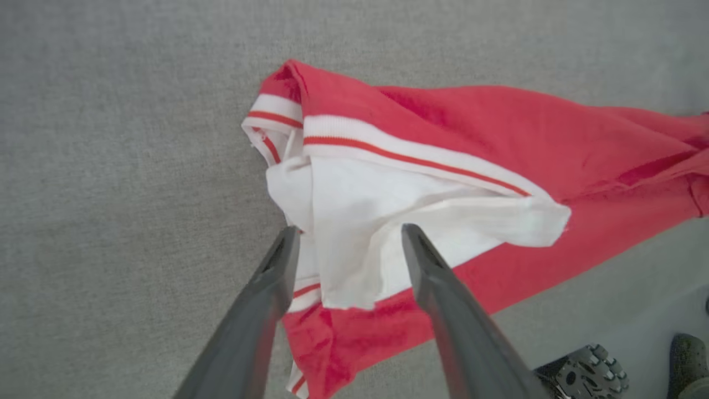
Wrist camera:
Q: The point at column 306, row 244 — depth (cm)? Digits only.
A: 14.3
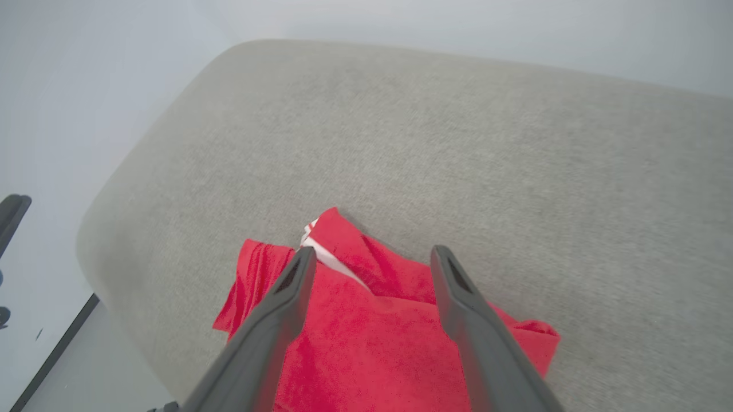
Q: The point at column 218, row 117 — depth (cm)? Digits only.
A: 43.1
